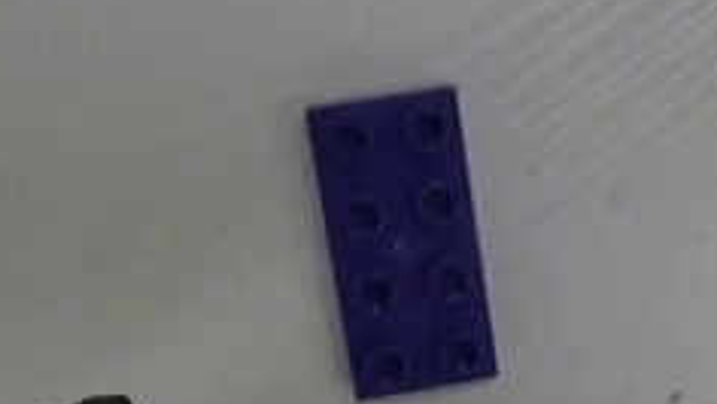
What is the longest measurement of the purple lego seen at (390, 153) (cm)? Leave out the unit. 6.1
7 cm: is the purple lego seen at (390, 153) wider than that? Nope
